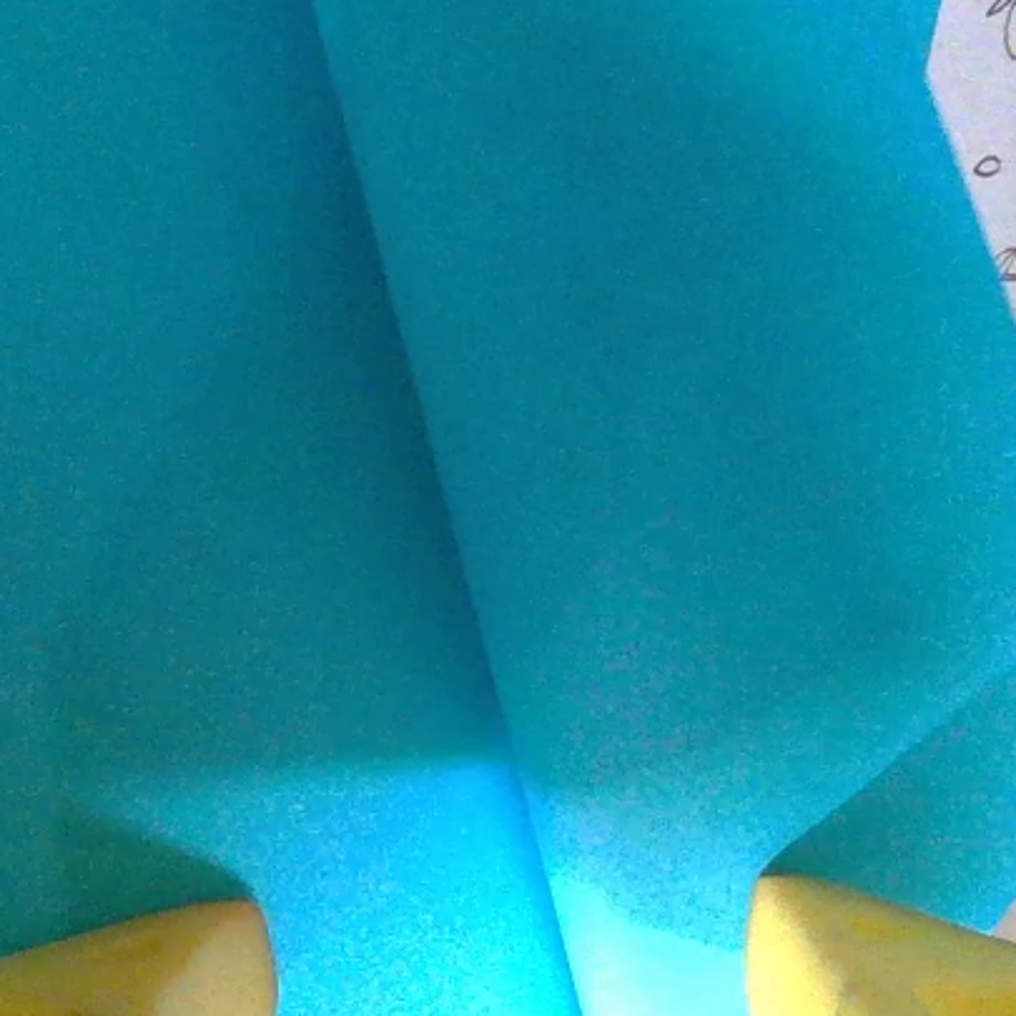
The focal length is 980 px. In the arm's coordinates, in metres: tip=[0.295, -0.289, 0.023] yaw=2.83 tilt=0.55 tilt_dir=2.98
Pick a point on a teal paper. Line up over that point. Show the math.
Teal paper: at (144, 279)
Where the gripper would land: (461, 894)
Gap right in the image ≈ -0.023 m
Gap up in the image ≈ 0.061 m
Image right, in the arm's axes = (cos(yaw), sin(yaw)) = (cos(2.83), sin(2.83)) = (-0.952, 0.307)
Image up, in the arm's axes = (-sin(yaw), cos(yaw)) = (-0.307, -0.952)
Move = gap right × image right + gap up × image up = -0.023 × (-0.952, 0.307) + 0.061 × (-0.307, -0.952) = (0.003, -0.065) m
Goal = tip + move = (0.295, -0.289) + (0.003, -0.065) = (0.298, -0.354) m
Distance to move = √(0.003² + (-0.065)²) = 0.065 m
Already lined up (within 0.02 m)? 0.065 ≥ 0.02, so no
